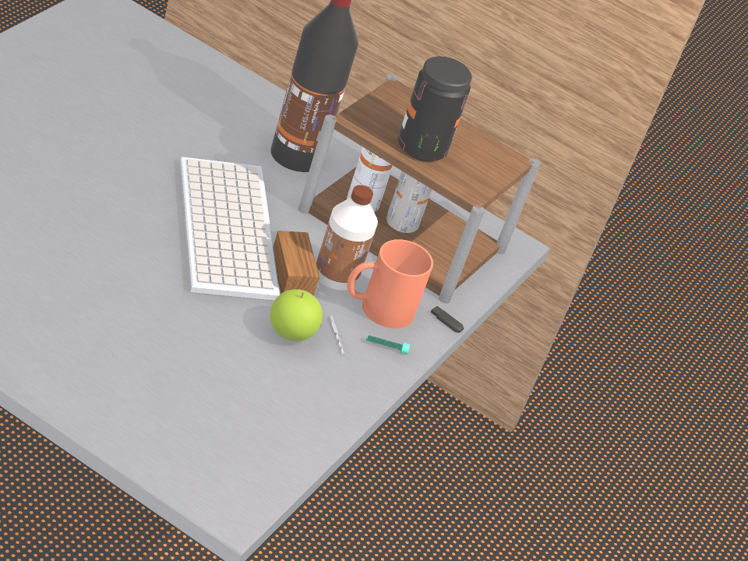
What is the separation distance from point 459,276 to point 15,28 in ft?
2.872

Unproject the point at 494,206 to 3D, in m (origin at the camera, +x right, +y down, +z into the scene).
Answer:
(0.218, -0.135, 3.109)

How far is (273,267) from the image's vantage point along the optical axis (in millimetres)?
2530

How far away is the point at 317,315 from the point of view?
2.414 meters

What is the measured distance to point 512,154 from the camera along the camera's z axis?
8.570ft

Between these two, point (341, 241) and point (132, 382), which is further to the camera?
point (341, 241)

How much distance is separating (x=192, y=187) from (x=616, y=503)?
3.729 feet

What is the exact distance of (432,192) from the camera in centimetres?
279.4

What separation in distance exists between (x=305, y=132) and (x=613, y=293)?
126.3cm

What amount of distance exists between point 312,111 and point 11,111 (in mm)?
468

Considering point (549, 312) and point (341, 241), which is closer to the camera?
point (341, 241)

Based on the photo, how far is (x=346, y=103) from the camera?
125.16 inches

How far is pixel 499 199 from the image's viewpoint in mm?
3096

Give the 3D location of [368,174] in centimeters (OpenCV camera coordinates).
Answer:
(-0.9, -16.3, 262.9)

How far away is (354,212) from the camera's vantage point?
2477 mm

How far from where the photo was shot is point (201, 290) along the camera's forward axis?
2463 mm

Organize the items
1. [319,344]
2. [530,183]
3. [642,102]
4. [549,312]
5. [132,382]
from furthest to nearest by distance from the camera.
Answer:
[549,312] > [642,102] > [530,183] > [319,344] > [132,382]
